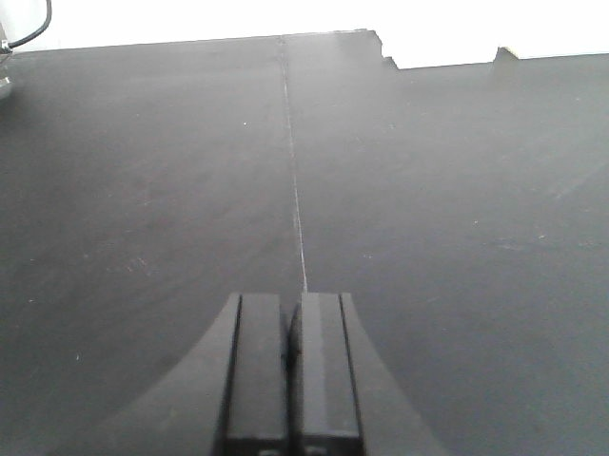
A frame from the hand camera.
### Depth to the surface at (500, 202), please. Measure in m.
Approx. 0.371 metres.

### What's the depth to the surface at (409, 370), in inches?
Approx. 9.9 inches.

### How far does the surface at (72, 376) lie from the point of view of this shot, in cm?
Approx. 25.9 centimetres.

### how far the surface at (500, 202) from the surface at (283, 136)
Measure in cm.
Approx. 22.0 centimetres.

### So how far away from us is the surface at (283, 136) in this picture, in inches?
Approx. 19.2 inches.

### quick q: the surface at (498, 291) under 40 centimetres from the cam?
Yes.

